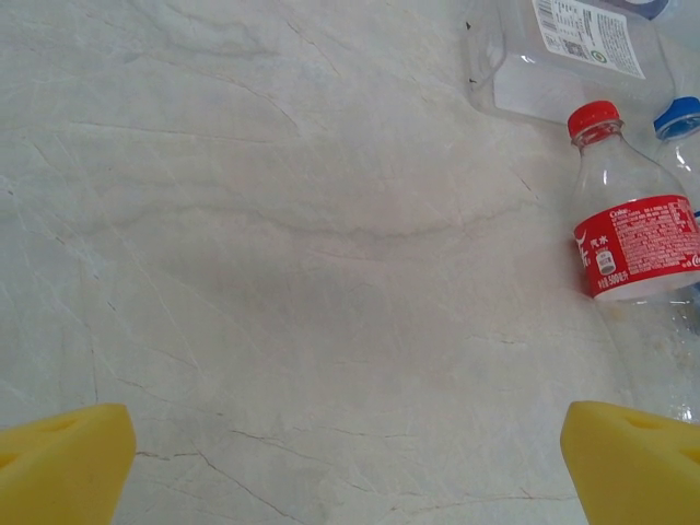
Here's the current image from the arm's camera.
How far does the spot at pixel (184,49) lie from the point of view of this shot? Reply in plain English. -> The distance between the lens and the spot at pixel (184,49) is 251mm.
How far back from the lens is the spot at pixel (550,191)? Reply in plain English. -> Relative to the camera, the spot at pixel (550,191) sits at a depth of 301mm.
What's the distance to the spot at pixel (363,59) from the camera position? Reply in plain English. -> The spot at pixel (363,59) sits 291mm from the camera.
depth from camera for the spot at pixel (152,273)
Reply in plain English. -> The spot at pixel (152,273) has a depth from the camera of 202mm.
Which of the two, the spot at pixel (411,106) or the spot at pixel (506,397), is further from the camera? Reply in plain English. -> In this photo, of the spot at pixel (411,106) and the spot at pixel (506,397), the more distant one is the spot at pixel (411,106).
What is the distance between the camera and the spot at pixel (459,369)? Reply in plain English. -> In this image, the depth of the spot at pixel (459,369) is roughly 232mm.
